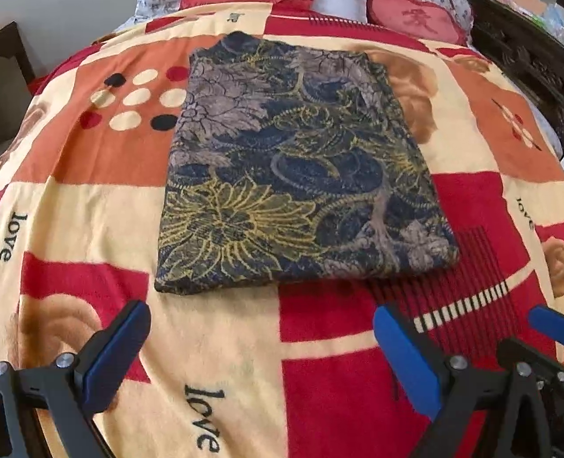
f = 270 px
Depth check: is the point at [228, 150] in front of the point at [486, 172] from the camera's point of view?
Answer:
yes
What's the 3D distance the point at [486, 172] to the bed blanket near [97, 211]? Don't use digits.
Answer:
forty-two centimetres
Camera-to-bed blanket near [97, 211] range? Don't use digits.
Answer:
twenty centimetres
Range to the point at [260, 132]? Don't use digits.
Answer:
twenty-three centimetres
farther from camera: the point at [414, 55] or the point at [243, 211]?
Answer:
the point at [414, 55]
